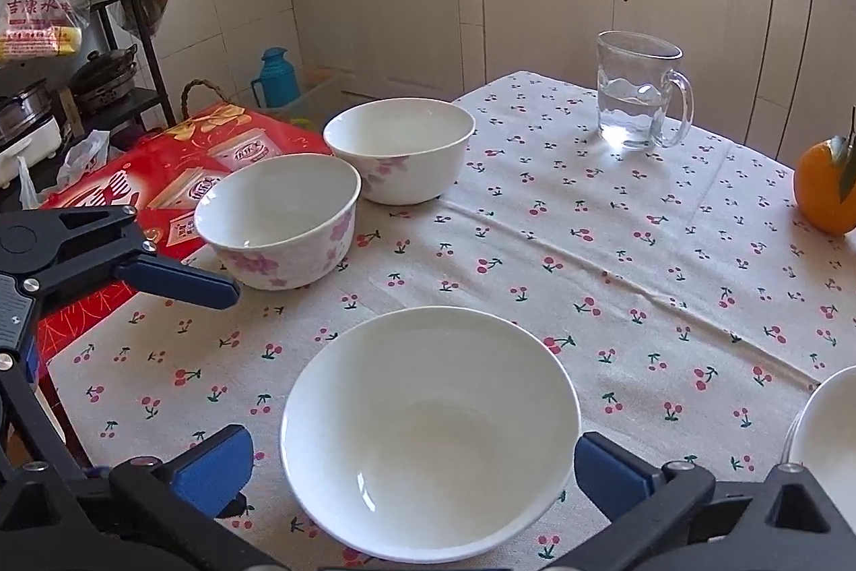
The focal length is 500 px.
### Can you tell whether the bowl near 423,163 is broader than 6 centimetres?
Yes.

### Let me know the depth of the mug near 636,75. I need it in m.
0.363 metres.

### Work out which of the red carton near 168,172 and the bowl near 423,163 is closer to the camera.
The bowl.

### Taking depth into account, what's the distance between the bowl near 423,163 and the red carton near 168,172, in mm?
356 millimetres.

